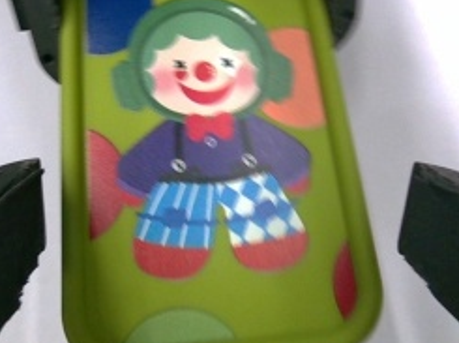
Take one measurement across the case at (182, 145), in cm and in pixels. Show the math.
Physical span: about 7.2 cm
Endpoints: (63, 146), (351, 144)
Span in the image = sqrt((351 - 63)^2 + (146 - 144)^2) = 288 px
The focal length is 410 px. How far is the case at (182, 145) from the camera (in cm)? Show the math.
Distance from the camera = focal length * physical span / span in the image = 410 * 7.2 / 288 = 10.2 cm
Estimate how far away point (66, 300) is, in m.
0.094
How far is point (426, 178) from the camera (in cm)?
8.2
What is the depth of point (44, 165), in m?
0.188
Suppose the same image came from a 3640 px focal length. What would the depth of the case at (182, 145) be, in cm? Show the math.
Distance from the camera = focal length * physical span / span in the image = 3640 * 7.2 / 288 = 91.0 cm
